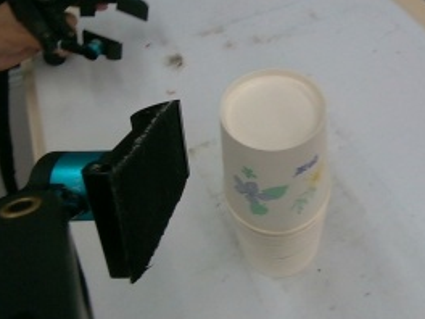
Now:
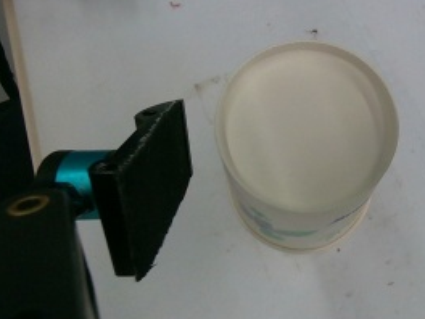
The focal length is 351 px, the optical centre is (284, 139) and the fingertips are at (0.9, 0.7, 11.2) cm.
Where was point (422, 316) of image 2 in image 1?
out of view
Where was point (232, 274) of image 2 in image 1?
[227, 301]
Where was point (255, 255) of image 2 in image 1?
[246, 282]
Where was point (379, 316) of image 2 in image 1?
out of view
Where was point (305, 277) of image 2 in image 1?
[292, 297]
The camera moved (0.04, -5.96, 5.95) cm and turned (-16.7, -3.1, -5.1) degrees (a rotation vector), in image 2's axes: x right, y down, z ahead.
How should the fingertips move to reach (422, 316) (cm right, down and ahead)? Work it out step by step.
Same point in image 1: out of view, so can't triangulate
Estimated depth ~ 25.3 cm
Right of the camera ~ 10.0 cm
Down from the camera ~ 12.9 cm
Offset = (right, down, depth) - fingertips = (10.0, 12.9, 25.3) - (0.9, 0.7, 11.2) = (9.1, 12.2, 14.1) cm
Between the fingers? no
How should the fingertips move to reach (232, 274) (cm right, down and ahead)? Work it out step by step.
Same point in image 1: (227, 301)
Lens distortion: small
Without the rotation = (227, 301) rotated by (16.7, 3.1, 5.1) degrees = (242, 184)
Disparity in y = 184 - 274 = -90 px
Pixels from centre = 184 - 139 = 45 px
Depth = (focal length * move down - pixels from centre * move ahead) / disparity = (351 * (-5.96) - 45 * 5.95) / (-90) = (-2091.96 - 267.75) / (-90) = -2359.71 / (-90) = 26.2 cm
Right of the camera = (x - centre x) * depth / focal length = (232 - 284) * 26.2 / 351 = -3.9 cm
Down from the camera = (y - centre y) * depth / focal length = (274 - 139) * 26.2 / 351 = 10.1 cm
Offset = (right, down, depth) - fingertips = (-3.9, 10.1, 26.2) - (0.9, 0.7, 11.2) = (-4.8, 9.4, 15.0) cm
Between the fingers? no
